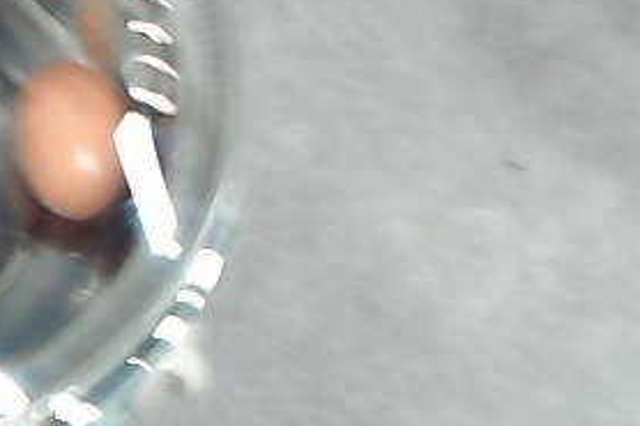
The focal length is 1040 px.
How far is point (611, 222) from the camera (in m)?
0.496
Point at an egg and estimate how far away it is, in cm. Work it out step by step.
Position in the image: (72, 107)
Endpoints: (66, 217), (70, 60)
Size in the image = √((70 − 66)² + (217 − 60)²) = 157 px
Actual size ≈ 5.8 cm
Depth = focal length × actual size ÷ size in the image = 1040 × 5.8 ÷ 157 = 38.4 cm
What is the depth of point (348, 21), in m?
0.497
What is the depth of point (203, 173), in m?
0.319
